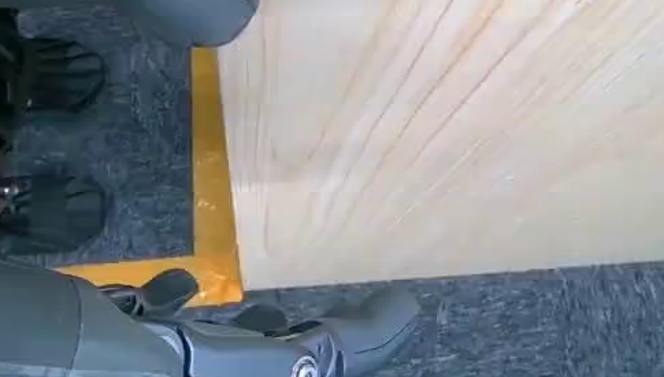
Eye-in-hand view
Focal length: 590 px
- point (538, 370) depth value: 71.9 centimeters
- camera-to-point (73, 21) distance: 73.7 centimeters
- point (206, 215) camera depth: 69.6 centimeters
- camera-to-point (473, 324) distance: 72.2 centimeters
- camera depth of point (206, 91): 73.8 centimeters
- depth to point (630, 333): 74.9 centimeters
